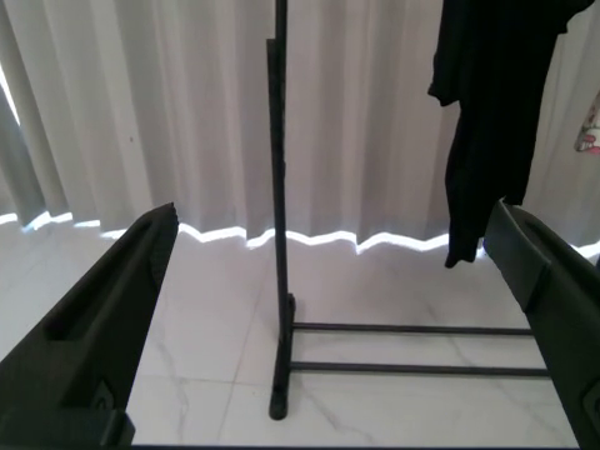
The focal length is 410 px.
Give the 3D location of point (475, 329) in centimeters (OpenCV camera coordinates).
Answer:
(47.4, 28.1, 110.4)

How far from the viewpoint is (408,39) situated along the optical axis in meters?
1.183

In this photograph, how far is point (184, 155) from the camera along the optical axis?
1.409m

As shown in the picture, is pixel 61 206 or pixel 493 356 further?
pixel 61 206

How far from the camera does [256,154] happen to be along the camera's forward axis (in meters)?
1.398

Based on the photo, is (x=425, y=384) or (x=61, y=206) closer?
(x=425, y=384)

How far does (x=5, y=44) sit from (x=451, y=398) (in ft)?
5.341

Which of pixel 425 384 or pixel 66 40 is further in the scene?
pixel 66 40

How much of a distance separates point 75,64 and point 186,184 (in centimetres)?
50.5

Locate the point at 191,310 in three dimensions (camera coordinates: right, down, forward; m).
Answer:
(-0.302, 0.239, 1.147)

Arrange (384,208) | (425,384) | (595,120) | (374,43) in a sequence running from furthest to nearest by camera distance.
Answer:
(384,208) → (374,43) → (425,384) → (595,120)

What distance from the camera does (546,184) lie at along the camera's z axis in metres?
1.403

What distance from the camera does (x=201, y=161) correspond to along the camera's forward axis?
4.619 ft

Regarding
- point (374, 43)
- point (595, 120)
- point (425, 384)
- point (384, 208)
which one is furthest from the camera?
point (384, 208)

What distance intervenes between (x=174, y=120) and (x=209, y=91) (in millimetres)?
159

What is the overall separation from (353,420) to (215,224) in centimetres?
85.3

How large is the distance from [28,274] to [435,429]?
1226 millimetres

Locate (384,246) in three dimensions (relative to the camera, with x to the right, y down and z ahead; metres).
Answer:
(0.292, 0.074, 1.419)

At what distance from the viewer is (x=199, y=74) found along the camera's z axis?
4.192 ft

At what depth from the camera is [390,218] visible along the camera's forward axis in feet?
4.963

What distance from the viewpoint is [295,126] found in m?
1.344

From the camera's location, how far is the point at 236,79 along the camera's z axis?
4.171ft

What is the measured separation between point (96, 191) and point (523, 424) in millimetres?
1479
